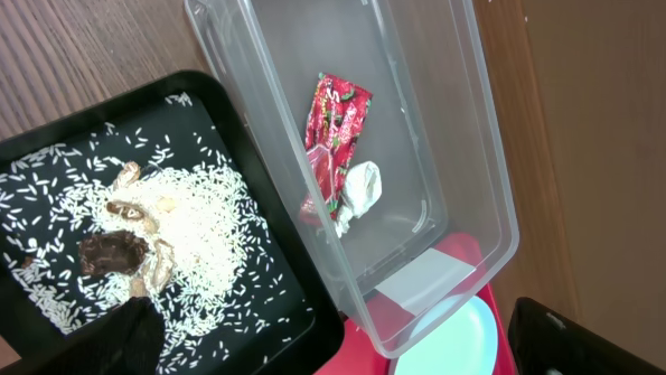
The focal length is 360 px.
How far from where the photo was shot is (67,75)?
246 mm

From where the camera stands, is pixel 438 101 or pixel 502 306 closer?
pixel 438 101

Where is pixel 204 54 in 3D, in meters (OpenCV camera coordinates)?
(-0.102, -0.105, 0.287)

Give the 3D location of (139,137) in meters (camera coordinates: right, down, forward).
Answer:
(-0.143, -0.037, 0.268)

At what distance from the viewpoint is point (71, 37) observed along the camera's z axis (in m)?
0.24

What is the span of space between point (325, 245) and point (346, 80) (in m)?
0.17

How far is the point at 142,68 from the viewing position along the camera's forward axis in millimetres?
268

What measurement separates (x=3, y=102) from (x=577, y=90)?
0.59 meters

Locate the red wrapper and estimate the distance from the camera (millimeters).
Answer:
(335, 127), 330 millimeters

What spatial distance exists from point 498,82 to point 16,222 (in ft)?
1.67

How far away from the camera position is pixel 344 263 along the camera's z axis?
0.813ft

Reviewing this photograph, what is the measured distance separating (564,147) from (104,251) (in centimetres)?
58.1

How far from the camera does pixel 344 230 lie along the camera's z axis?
34.3 cm

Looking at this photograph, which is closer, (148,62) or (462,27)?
(148,62)

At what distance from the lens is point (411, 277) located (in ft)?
1.18

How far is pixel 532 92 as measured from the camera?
20.04 inches

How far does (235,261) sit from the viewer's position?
1.026 ft

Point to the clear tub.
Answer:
(469, 153)

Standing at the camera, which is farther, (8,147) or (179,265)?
(179,265)
